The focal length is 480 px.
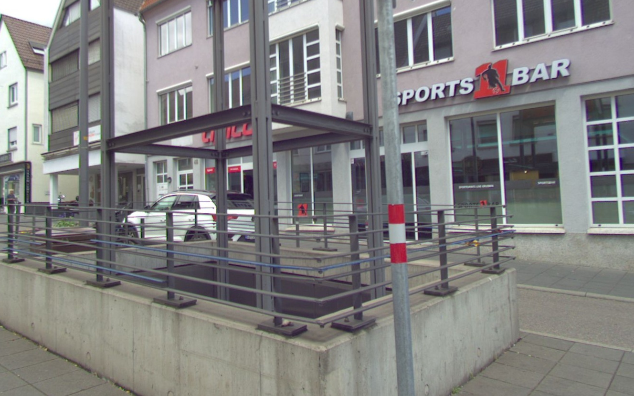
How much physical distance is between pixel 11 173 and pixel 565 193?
3100 cm

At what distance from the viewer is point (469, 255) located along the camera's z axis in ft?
38.6

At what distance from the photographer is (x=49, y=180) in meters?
29.6

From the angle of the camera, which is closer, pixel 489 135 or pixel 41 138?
pixel 489 135

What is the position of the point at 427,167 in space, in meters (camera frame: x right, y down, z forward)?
(5.50, -1.53, 24.45)

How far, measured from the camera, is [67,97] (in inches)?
981

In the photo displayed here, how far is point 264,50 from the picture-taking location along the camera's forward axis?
3528 millimetres

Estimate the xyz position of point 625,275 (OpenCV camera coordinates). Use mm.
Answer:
(5758, 1388, 9609)

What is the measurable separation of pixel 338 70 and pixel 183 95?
10.3 meters

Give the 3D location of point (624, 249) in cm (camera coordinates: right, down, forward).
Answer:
(611, 99, 1022)

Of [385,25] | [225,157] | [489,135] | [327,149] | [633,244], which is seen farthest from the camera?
[327,149]

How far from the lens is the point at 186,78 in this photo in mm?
18628

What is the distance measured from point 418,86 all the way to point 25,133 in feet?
86.3

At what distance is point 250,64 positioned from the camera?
3.57 meters

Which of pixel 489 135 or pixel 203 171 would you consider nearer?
pixel 489 135

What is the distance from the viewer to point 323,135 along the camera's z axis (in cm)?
530

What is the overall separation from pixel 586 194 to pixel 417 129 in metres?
4.26

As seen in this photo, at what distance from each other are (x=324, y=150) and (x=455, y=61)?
633cm

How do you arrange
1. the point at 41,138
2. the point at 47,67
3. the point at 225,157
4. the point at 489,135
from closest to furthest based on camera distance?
1. the point at 225,157
2. the point at 489,135
3. the point at 47,67
4. the point at 41,138

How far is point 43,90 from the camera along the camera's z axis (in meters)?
29.4

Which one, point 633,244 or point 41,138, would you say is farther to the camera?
point 41,138

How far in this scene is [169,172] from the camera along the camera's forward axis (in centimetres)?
1930

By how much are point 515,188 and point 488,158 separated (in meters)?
18.7
